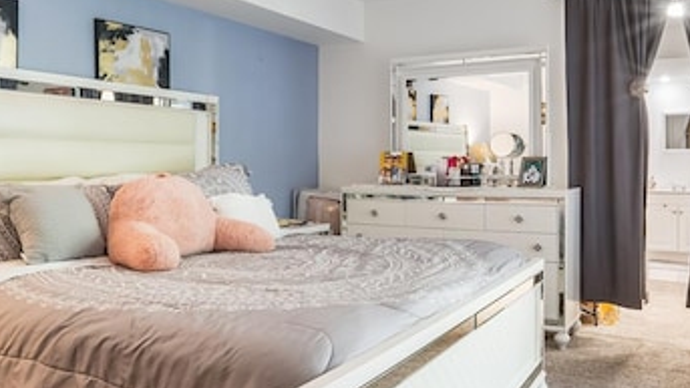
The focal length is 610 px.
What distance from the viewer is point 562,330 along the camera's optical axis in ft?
12.1

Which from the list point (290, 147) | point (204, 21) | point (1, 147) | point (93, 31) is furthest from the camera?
point (290, 147)

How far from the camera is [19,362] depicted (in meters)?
1.73

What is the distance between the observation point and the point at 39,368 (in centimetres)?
168

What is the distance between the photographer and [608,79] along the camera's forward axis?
3917 millimetres

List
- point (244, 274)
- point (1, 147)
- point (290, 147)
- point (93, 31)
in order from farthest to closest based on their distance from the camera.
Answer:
point (290, 147) → point (93, 31) → point (1, 147) → point (244, 274)

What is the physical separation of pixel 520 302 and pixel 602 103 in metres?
2.04

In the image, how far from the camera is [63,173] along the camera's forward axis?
306 cm

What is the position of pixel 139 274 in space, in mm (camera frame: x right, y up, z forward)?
(-721, -283, 2227)

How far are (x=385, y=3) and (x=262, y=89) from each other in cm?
122

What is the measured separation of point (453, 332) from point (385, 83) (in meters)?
3.24

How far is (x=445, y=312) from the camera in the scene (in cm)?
181

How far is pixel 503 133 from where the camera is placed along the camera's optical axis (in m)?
4.40

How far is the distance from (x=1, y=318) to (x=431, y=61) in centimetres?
348

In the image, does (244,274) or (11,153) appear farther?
(11,153)

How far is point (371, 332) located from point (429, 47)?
11.6 ft

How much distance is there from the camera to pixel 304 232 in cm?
361

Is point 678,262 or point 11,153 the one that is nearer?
point 11,153

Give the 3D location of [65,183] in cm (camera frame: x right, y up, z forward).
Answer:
(-122, 5, 276)

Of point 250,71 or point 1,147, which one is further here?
point 250,71

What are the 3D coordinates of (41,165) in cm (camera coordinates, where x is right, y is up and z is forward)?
(-142, 14, 296)

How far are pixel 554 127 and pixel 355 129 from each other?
5.26 feet

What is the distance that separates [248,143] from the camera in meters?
4.41
